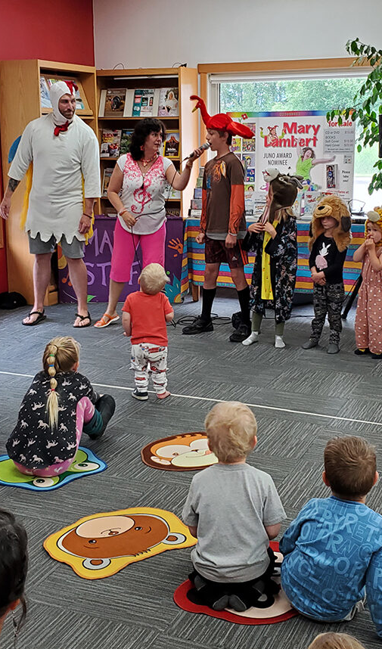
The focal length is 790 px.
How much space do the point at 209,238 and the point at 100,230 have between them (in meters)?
1.26

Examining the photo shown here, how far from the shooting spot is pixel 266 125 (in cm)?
679

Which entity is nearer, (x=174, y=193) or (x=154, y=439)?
(x=154, y=439)

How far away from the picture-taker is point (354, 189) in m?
6.81

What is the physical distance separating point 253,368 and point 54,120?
2393 millimetres

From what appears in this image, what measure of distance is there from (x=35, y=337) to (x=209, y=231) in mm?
1421

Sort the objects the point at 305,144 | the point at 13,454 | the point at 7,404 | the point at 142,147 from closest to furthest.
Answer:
the point at 13,454 < the point at 7,404 < the point at 142,147 < the point at 305,144

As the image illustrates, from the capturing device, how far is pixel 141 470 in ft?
11.1

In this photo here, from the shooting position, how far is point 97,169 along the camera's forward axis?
585cm

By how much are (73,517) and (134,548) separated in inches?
13.4

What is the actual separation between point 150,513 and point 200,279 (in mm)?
3772

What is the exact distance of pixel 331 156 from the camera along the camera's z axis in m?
6.62

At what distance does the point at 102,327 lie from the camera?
5.85 m

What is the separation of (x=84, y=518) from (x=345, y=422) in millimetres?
1534

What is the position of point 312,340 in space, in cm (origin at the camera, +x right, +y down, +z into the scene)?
(81, 11, 528)

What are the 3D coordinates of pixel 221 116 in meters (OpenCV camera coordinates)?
(0.20, -1.40, 5.29)

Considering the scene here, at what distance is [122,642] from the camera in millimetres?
2280

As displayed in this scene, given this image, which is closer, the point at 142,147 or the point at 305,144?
the point at 142,147

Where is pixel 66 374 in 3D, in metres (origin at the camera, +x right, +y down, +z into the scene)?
(-0.52, 0.21, 3.35)

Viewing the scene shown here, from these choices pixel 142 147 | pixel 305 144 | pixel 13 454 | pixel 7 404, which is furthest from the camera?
pixel 305 144

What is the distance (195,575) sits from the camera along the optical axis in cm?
252

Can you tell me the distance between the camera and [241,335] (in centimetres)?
546

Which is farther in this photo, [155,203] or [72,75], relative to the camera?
[72,75]
